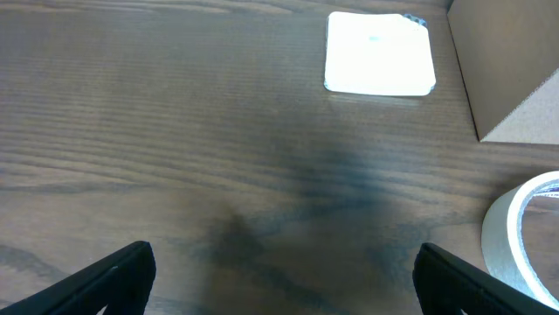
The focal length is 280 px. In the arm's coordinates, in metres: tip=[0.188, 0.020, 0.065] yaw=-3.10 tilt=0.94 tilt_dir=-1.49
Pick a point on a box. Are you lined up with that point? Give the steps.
Box: at (505, 30)
Going straight down, the gripper lands at: (287, 278)
Offset right in the picture ≈ 0.141 m
Offset up in the picture ≈ 0.140 m
Picture right, in the arm's axes = (cos(yaw), sin(yaw)) = (cos(-3.10), sin(-3.10)) = (-0.999, -0.042)
Picture up, in the arm's axes = (-sin(yaw), cos(yaw)) = (0.042, -0.999)
Move = offset right × picture right + offset up × picture up = 0.141 × (-0.999, -0.042) + 0.140 × (0.042, -0.999) = (-0.135, -0.146) m
Goal = tip + move = (0.188, 0.020) + (-0.135, -0.146) = (0.053, -0.126) m
Length of the move = √((-0.135)² + (-0.146)²) = 0.199 m
Lined up (within 0.02 m)? 0.199 ≥ 0.02, so no
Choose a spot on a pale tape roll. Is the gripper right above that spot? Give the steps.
Pale tape roll: at (505, 257)
Going straight down, the gripper lands at: (287, 278)
Offset right in the picture ≈ 0.111 m
Offset up in the picture ≈ 0.007 m
Picture right, in the arm's axes = (cos(yaw), sin(yaw)) = (cos(-3.10), sin(-3.10)) = (-0.999, -0.042)
Picture up, in the arm's axes = (-sin(yaw), cos(yaw)) = (0.042, -0.999)
Move = offset right × picture right + offset up × picture up = 0.111 × (-0.999, -0.042) + 0.007 × (0.042, -0.999) = (-0.111, -0.012) m
Goal = tip + move = (0.188, 0.020) + (-0.111, -0.012) = (0.077, 0.008) m
Length of the move = √((-0.111)² + (-0.012)²) = 0.112 m
Lined up (within 0.02 m)? 0.112 ≥ 0.02, so no
